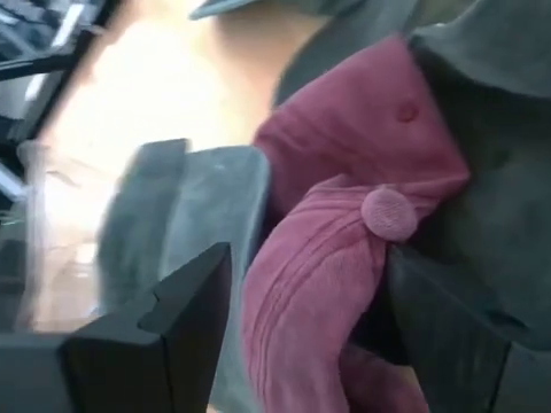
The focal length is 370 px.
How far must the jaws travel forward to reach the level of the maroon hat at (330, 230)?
The maroon hat at (330, 230) lies ahead of the gripper tips, along the gripper axis, by 0.009 m.

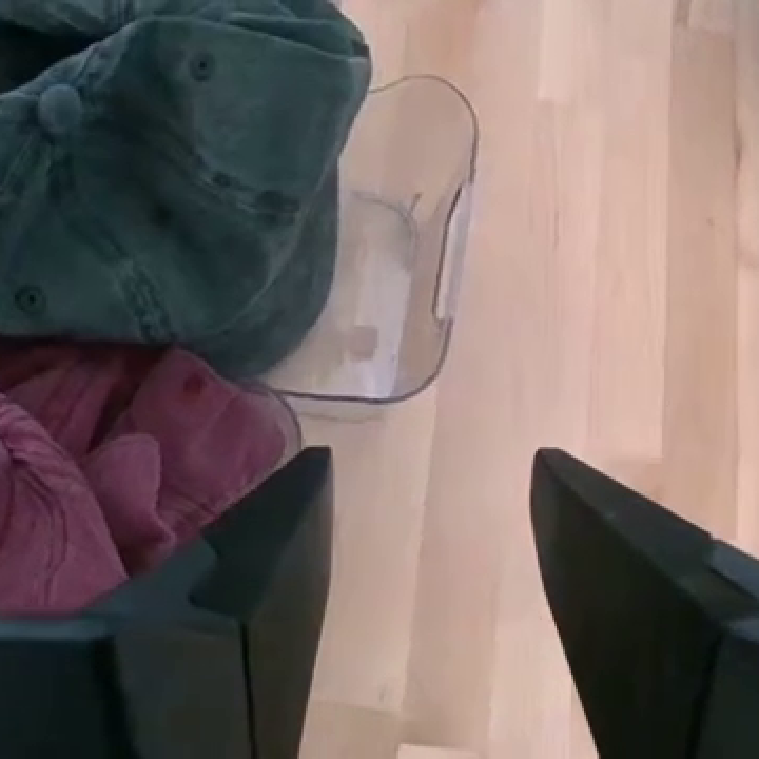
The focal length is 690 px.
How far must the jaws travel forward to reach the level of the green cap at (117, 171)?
The green cap at (117, 171) lies ahead of the gripper tips, along the gripper axis, by 0.167 m.

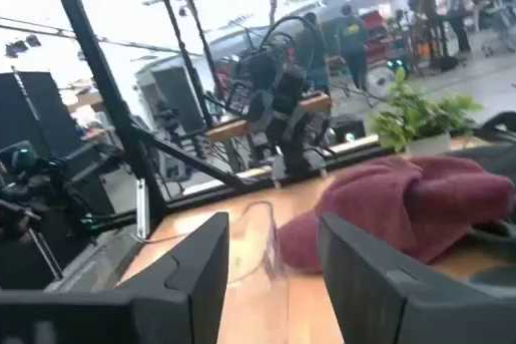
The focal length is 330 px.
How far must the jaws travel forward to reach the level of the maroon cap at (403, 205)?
The maroon cap at (403, 205) lies ahead of the gripper tips, along the gripper axis, by 0.237 m.

